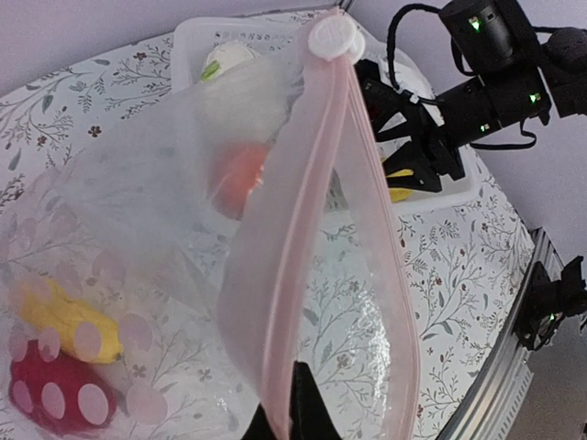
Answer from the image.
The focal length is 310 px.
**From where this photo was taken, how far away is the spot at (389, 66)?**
That's 22.7 centimetres.

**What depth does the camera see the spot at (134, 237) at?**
Its depth is about 29.0 centimetres.

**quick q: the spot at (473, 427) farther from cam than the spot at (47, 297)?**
yes

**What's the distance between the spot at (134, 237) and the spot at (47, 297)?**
Just about 10.8 centimetres.

